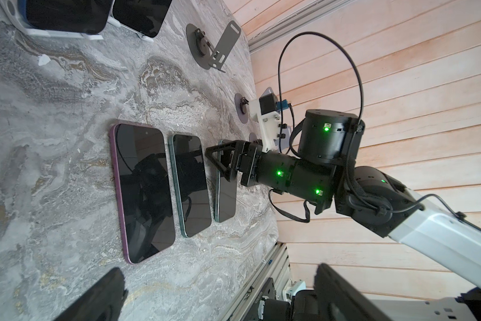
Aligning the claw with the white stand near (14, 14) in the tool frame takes 15.6 cm left and 11.8 cm up.
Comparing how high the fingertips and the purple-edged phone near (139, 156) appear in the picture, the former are lower.
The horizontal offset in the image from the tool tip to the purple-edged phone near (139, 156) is 9.3 cm left.
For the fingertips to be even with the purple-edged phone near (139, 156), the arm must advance 15.1 cm.
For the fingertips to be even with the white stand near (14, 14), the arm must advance 12.3 cm.
